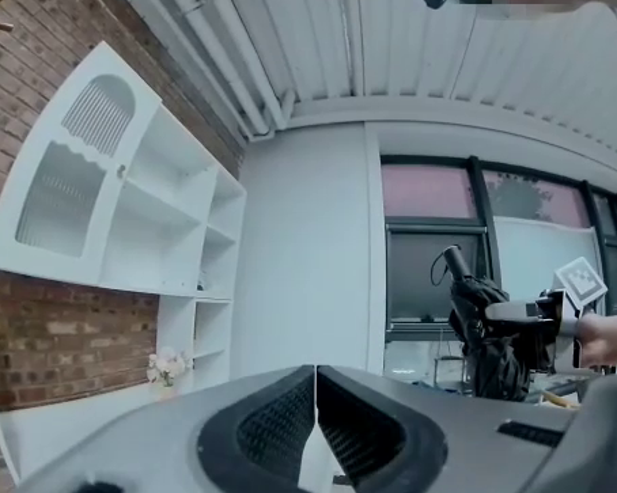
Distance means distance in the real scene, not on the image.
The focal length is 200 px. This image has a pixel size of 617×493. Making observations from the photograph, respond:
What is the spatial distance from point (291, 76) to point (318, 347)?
2.016 metres

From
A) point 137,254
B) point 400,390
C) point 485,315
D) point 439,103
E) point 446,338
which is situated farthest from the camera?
point 439,103

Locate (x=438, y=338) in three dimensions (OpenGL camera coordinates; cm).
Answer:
(95.3, -66.1, -125.6)

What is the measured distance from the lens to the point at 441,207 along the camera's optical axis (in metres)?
1.598

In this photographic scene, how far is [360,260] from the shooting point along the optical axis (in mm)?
1280

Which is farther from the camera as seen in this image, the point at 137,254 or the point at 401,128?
the point at 401,128

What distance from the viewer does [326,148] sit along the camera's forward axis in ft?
5.178

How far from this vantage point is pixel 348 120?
5.111ft

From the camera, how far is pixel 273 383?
8.2cm

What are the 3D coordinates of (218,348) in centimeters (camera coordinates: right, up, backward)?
(-45.7, -50.4, -90.7)

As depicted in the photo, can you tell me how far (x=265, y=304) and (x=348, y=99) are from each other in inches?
69.63

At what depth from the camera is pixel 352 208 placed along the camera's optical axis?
1.389 m

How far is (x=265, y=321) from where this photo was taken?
1.280 m

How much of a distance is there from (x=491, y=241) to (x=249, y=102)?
6.822 ft

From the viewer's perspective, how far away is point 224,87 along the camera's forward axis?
44.36 inches

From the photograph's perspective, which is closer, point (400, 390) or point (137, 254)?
point (400, 390)

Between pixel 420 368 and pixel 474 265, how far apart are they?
3.290ft

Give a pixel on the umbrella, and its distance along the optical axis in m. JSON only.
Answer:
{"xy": [485, 333], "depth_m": 0.231}
